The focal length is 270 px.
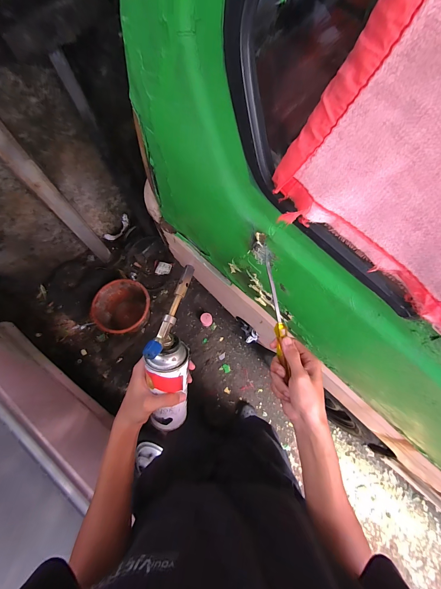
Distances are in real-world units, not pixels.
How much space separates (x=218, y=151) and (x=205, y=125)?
1.33 inches

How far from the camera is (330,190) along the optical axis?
0.282 m

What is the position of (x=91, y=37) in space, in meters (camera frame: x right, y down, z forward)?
(-0.411, -0.819, 0.848)

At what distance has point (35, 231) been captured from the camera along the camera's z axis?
1.156 meters

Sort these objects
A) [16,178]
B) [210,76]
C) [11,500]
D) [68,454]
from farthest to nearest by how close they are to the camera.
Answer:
[16,178]
[68,454]
[11,500]
[210,76]

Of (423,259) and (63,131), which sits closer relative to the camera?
(423,259)

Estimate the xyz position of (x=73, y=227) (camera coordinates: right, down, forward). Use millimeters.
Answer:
(-681, -311, 1237)

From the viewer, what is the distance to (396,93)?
0.665 feet

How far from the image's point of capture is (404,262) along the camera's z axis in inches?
11.26

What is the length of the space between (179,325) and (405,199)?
1279 millimetres

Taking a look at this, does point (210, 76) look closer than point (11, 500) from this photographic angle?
Yes

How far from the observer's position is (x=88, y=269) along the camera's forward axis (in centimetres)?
142.5

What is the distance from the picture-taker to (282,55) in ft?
1.489

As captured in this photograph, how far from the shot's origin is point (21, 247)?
3.855 feet

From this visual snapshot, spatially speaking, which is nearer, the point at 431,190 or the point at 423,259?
the point at 431,190

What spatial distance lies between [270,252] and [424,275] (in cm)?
21.7

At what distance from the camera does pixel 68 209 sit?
113.6 cm

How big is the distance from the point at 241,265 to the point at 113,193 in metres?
1.115

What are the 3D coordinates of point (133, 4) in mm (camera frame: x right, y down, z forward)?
(-101, -336, 309)

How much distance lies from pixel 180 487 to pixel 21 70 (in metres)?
1.149

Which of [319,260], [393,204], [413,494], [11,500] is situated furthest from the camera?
[413,494]

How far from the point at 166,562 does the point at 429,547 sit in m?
1.604

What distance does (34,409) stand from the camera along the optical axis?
72.1 cm
